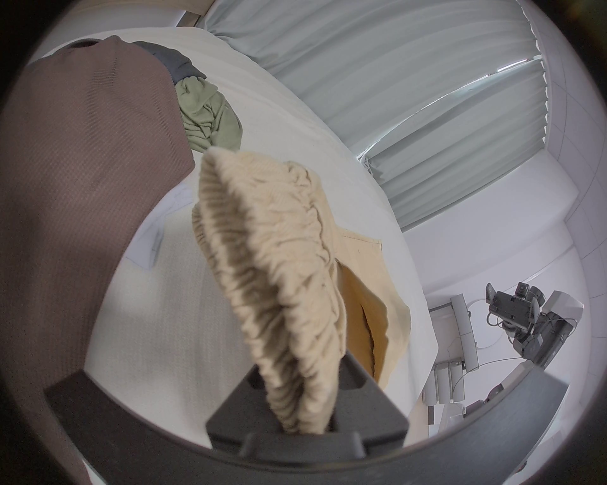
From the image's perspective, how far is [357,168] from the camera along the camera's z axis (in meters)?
0.90

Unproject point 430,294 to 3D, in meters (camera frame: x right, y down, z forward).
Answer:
(1.845, 0.750, 1.952)

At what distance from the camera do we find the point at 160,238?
100 millimetres

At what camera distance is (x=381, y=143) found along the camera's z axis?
1110mm

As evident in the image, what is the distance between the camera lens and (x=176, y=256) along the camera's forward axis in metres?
0.11

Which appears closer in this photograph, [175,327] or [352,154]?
[175,327]

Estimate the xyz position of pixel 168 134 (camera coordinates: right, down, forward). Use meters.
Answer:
(-0.127, -0.102, 0.108)

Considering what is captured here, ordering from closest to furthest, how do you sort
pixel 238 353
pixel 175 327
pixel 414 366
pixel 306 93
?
pixel 175 327 < pixel 238 353 < pixel 414 366 < pixel 306 93

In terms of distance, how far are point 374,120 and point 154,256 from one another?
138.3 cm

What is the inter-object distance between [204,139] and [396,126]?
1.38m

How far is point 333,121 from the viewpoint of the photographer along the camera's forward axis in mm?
985

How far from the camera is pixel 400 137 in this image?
40.82 inches

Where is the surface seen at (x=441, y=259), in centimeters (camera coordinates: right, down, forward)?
(165.4, 19.7, 159.4)

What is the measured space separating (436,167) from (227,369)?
1.93 meters

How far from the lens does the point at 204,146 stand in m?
0.15

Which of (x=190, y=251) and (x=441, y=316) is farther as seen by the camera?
(x=441, y=316)

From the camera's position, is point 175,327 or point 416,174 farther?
point 416,174

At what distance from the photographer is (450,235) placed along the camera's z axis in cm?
156.0

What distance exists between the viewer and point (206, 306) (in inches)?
4.30

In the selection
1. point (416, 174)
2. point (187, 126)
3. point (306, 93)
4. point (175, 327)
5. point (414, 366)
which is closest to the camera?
point (175, 327)

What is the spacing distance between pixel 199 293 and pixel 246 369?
0.07 metres

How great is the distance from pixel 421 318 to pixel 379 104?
1.31 m

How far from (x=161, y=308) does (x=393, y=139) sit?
1.53 m
